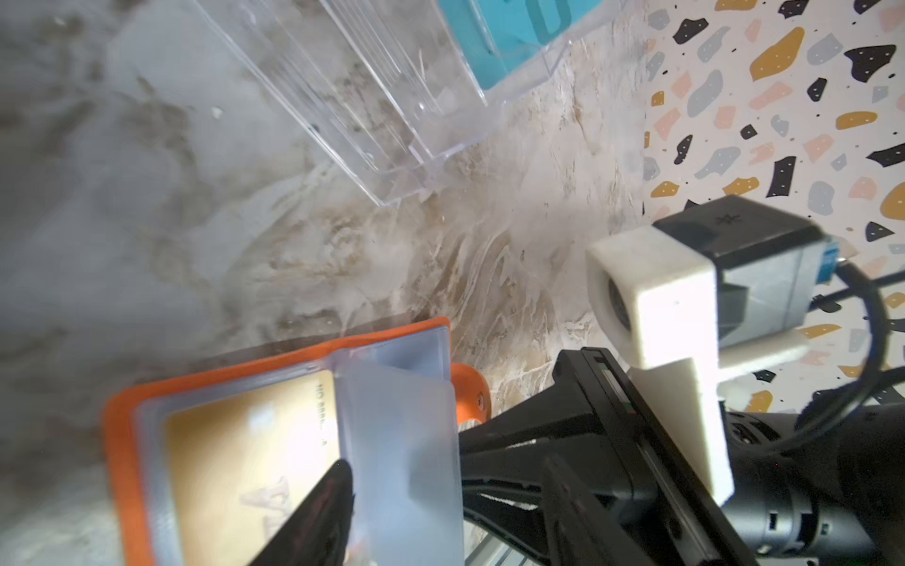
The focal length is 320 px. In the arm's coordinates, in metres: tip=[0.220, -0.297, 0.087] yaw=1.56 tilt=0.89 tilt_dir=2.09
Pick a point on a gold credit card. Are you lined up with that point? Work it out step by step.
Gold credit card: at (245, 451)
Going straight down, the gripper lands at: (334, 416)
Offset right in the picture: about -0.033 m
Offset up in the picture: about -0.002 m
Picture right, in the arm's axes = (cos(yaw), sin(yaw)) = (cos(1.56), sin(1.56)) = (0.011, 1.000)
Picture up, in the arm's axes = (-sin(yaw), cos(yaw)) = (-1.000, 0.011)
Move = offset right * picture right + offset up * picture up = -0.033 * (0.011, 1.000) + (-0.002) * (-1.000, 0.011) = (0.002, -0.033) m
Goal = tip + move = (0.220, -0.297) + (0.002, -0.033) = (0.222, -0.330) m
Distance to move = sqrt(0.002^2 + (-0.033)^2) = 0.033 m
Lined up (within 0.02 m)? 0.033 >= 0.02, so no
